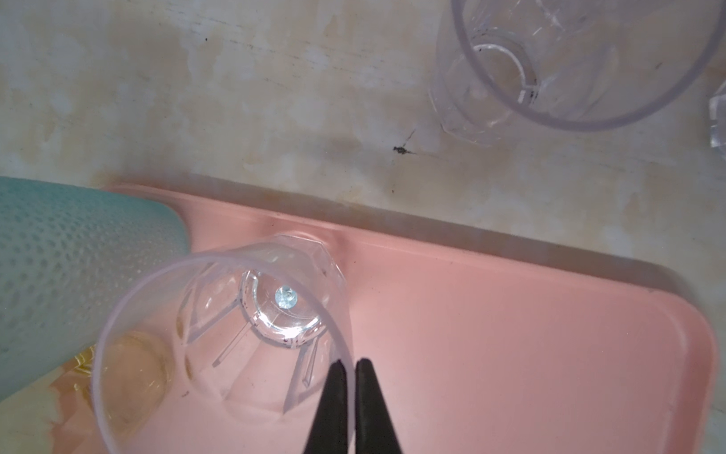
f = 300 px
A string stretched from pixel (x=189, y=16) to pixel (x=638, y=292) would measure 31 centimeters.
The camera's distance to pixel (x=375, y=415) comes out to 7 centimeters.
The range from the camera to pixel (x=189, y=16) is 18 centimeters.
The camera's distance to pixel (x=475, y=195) comes out to 18 centimeters.
In this image, the depth of pixel (x=638, y=292) is roughly 18 centimeters.
Pixel (x=434, y=209) sits 19 centimeters from the camera.
A straight line from pixel (x=435, y=318) to pixel (x=375, y=415) would be 12 centimeters long.
